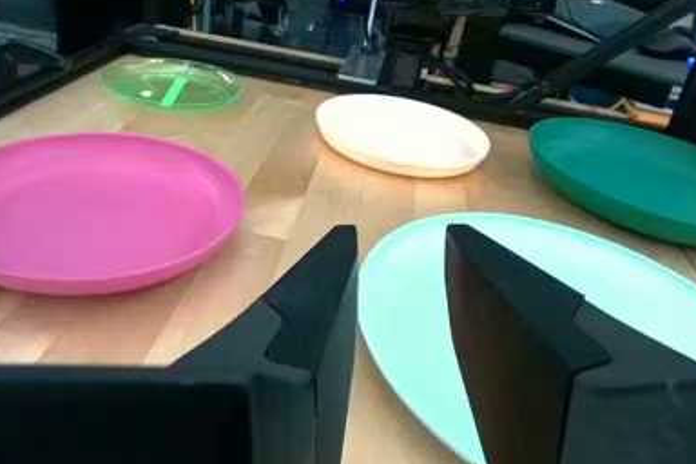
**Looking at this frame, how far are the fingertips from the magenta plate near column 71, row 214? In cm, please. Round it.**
36 cm.

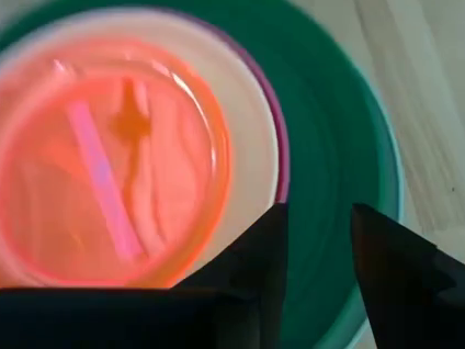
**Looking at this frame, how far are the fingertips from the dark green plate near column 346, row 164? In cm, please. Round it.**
9 cm.

